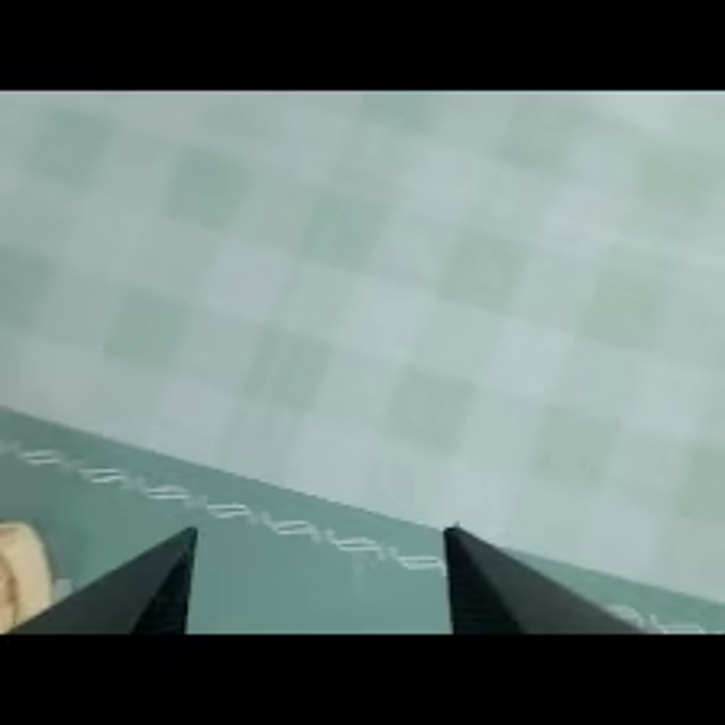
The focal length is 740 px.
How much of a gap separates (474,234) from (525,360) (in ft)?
0.233

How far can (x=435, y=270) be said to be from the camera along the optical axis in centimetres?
38.6

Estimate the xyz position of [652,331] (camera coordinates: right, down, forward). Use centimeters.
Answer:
(17.3, -3.7, 38.1)

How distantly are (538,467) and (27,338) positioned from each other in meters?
0.276

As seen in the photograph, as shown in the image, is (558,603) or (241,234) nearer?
(558,603)

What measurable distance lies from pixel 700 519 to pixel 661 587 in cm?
4.0

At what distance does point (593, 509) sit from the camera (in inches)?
14.99

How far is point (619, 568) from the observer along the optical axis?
38.0cm

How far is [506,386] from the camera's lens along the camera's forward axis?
383 mm

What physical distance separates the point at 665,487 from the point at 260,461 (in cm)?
20.8

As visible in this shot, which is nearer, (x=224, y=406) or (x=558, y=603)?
(x=558, y=603)

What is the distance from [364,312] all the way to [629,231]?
14.2 cm

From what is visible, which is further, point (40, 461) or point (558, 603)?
point (40, 461)

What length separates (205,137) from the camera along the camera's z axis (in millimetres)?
394

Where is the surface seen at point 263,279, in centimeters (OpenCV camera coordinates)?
(-2.7, -6.5, 39.0)

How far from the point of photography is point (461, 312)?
38.5cm

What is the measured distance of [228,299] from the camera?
0.390 m

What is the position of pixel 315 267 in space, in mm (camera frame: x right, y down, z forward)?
(1, -72, 389)

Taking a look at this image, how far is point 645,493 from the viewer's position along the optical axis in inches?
14.97

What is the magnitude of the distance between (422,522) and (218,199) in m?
0.201

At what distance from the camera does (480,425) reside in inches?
15.10
